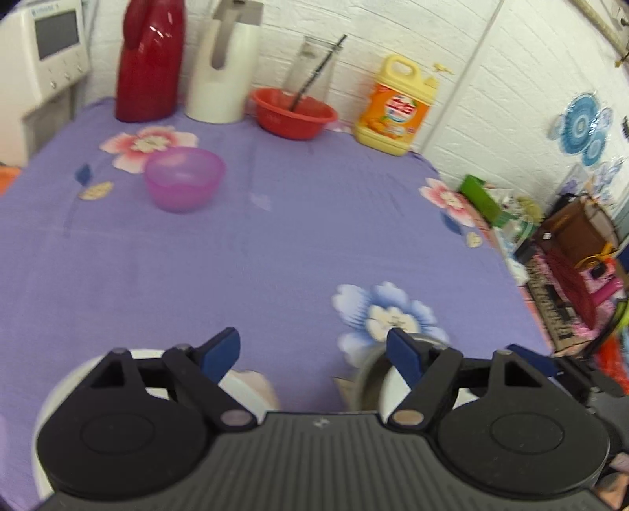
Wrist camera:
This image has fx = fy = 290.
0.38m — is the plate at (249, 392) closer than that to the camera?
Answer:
yes
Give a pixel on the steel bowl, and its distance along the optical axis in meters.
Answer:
(367, 377), 0.209m
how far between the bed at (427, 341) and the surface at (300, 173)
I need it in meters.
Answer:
This photo doesn't show any bed.
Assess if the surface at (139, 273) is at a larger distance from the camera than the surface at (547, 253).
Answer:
no
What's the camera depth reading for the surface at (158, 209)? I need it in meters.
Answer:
0.298m
